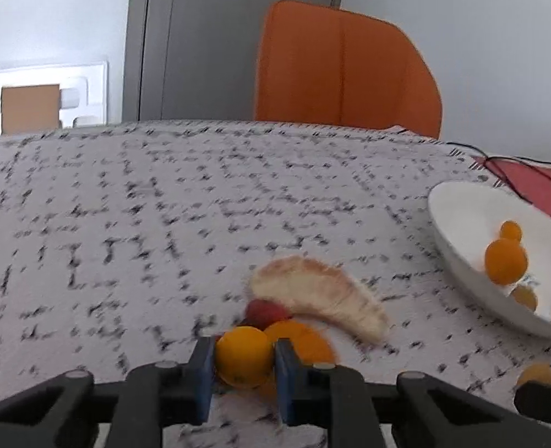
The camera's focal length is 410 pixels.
Measured from the camera, the farther of the spot at (229, 12) and the spot at (34, 350) is the spot at (229, 12).
Measured from the camera, the farther of the spot at (256, 103) and the spot at (42, 7) is the spot at (42, 7).
Measured from the camera, the farther of the spot at (54, 107) and the spot at (536, 54) is the spot at (54, 107).
The picture puts the spot at (123, 31) at a depth of 1382 millimetres.
In the real scene, the spot at (256, 103) and the spot at (54, 107) are separated by 1113 millimetres, point to point.
Going straight from the spot at (123, 31) to the spot at (42, 7) covers 342 millimetres.
